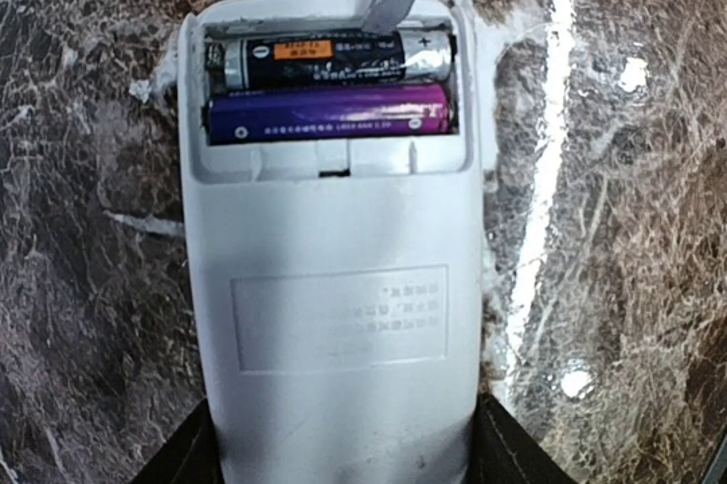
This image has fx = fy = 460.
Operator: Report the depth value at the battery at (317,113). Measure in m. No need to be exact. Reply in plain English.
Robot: Along the camera's viewing axis, the battery at (317,113) is 0.08m out.
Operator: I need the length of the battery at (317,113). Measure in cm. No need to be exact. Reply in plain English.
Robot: The span of the battery at (317,113) along its longest direction is 4cm.
